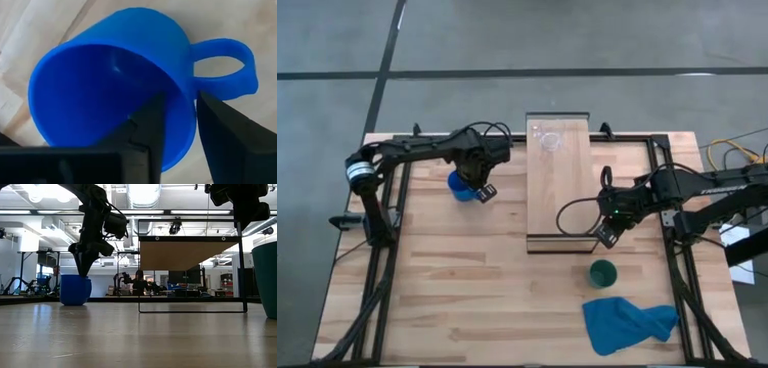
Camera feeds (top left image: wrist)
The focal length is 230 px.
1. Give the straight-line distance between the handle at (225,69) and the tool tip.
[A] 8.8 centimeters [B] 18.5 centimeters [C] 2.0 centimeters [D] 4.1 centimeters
A
